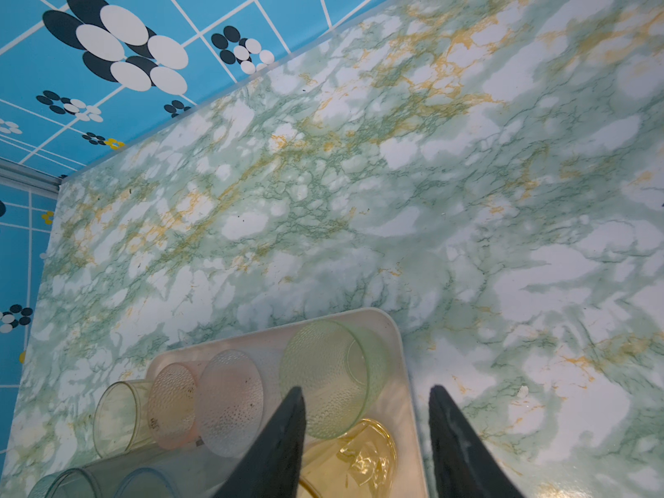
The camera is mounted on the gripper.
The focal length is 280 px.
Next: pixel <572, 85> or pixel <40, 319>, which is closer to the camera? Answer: pixel <572, 85>
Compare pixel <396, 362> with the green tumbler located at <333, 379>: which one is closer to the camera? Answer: green tumbler located at <333, 379>
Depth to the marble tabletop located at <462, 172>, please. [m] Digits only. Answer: 0.290
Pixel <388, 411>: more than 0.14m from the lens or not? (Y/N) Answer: Y
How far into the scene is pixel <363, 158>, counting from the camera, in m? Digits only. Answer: 0.353
